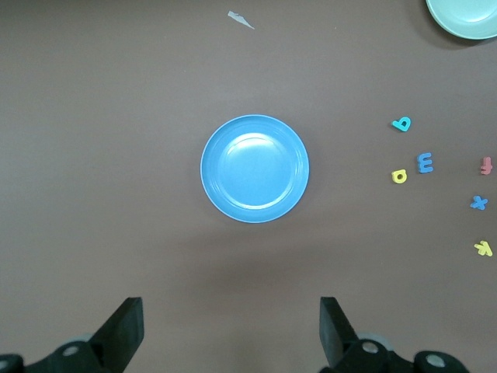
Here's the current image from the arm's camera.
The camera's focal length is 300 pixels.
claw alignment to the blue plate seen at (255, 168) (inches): right 0.7 and up 2.6
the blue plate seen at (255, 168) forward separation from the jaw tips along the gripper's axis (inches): 16.1
